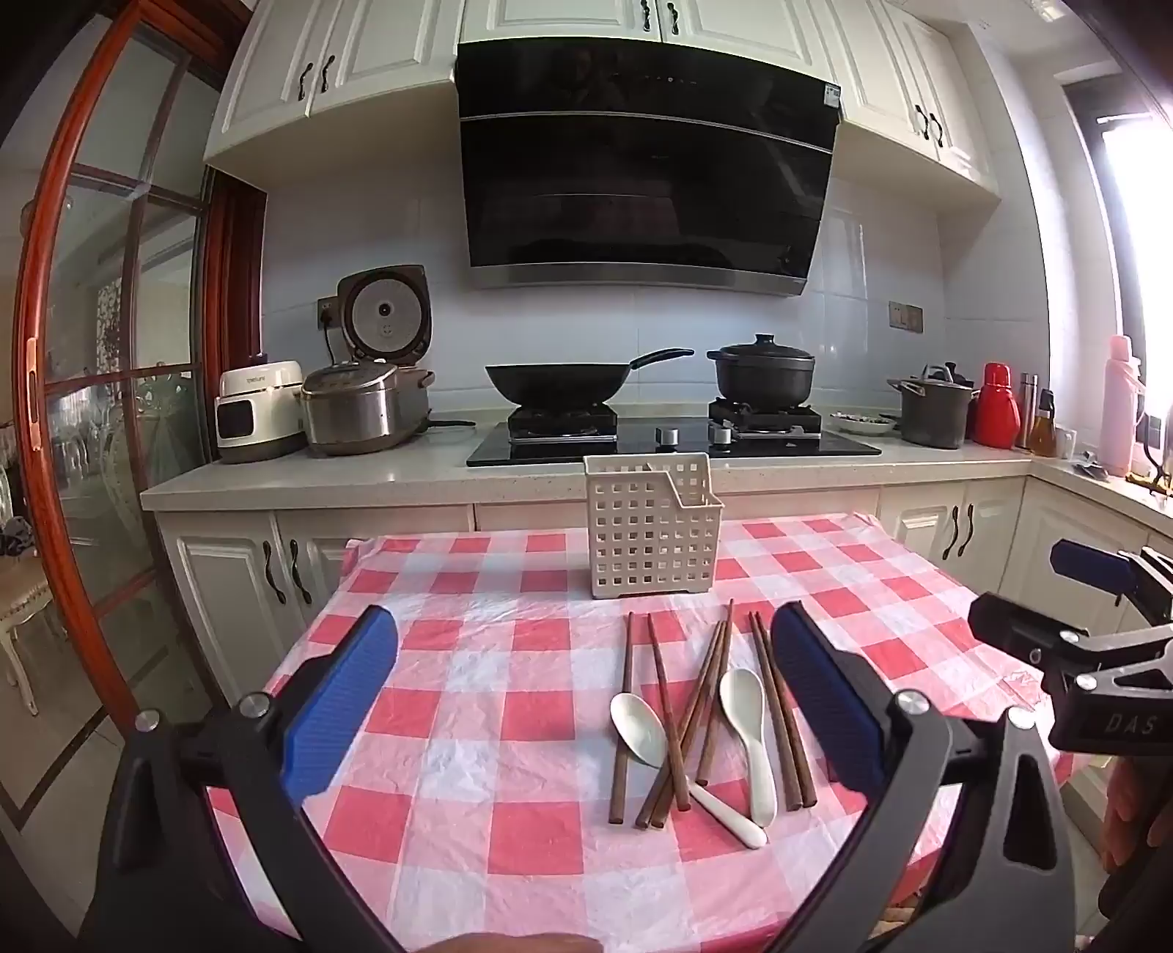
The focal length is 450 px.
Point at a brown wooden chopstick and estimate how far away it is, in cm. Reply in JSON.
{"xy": [792, 795], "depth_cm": 21.9}
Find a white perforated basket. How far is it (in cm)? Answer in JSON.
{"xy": [653, 511], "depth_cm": 47.0}
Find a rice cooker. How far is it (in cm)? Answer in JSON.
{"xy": [258, 408], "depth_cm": 81.6}
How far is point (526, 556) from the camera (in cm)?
61.7
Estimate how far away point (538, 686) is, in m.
0.357
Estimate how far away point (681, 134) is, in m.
0.790
